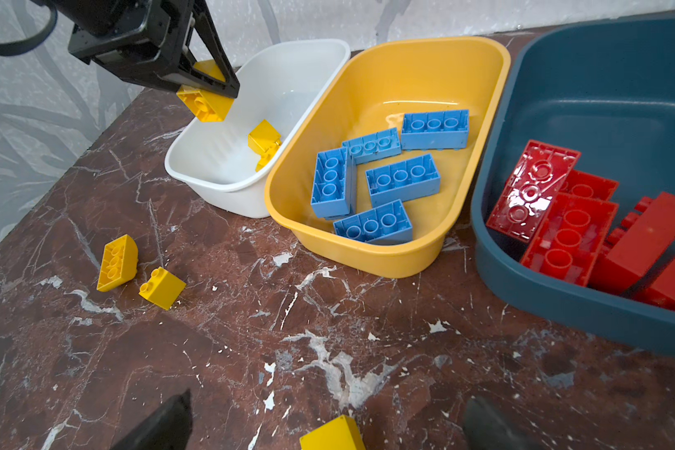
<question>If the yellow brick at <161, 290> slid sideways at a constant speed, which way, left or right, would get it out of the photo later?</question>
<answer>right</answer>
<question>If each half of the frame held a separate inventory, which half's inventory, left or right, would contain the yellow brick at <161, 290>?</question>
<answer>left</answer>
